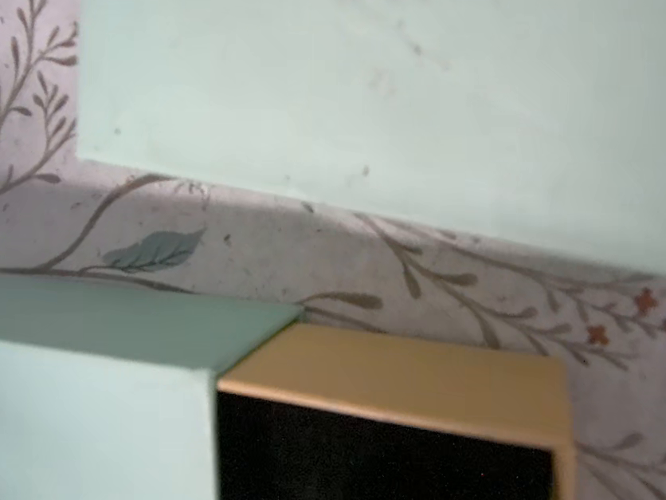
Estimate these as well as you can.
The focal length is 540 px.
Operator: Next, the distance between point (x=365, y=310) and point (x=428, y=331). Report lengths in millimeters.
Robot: From point (x=365, y=310) to point (x=428, y=331) it is 14 mm.
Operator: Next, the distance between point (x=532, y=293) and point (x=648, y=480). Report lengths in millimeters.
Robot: From point (x=532, y=293) to point (x=648, y=480) it is 39 mm.
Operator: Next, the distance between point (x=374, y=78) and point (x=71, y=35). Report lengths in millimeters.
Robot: From point (x=374, y=78) to point (x=71, y=35) it is 93 mm.
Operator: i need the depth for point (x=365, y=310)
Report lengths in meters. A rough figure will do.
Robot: From the viewpoint of this photo, point (x=365, y=310) is 0.11 m away.
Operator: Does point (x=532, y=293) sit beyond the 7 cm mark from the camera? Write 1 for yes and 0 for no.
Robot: 1
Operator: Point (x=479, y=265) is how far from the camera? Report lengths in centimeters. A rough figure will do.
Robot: Relative to the camera, point (x=479, y=265) sits at a depth of 10 cm.
